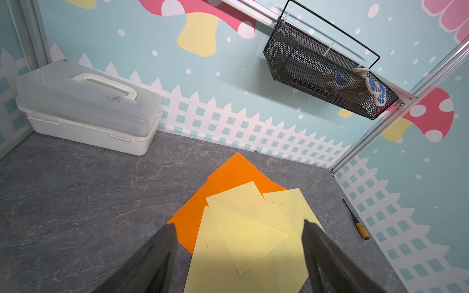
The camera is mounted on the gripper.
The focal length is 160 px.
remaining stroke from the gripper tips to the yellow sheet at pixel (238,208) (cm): 29
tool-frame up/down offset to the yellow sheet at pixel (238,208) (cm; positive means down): 30
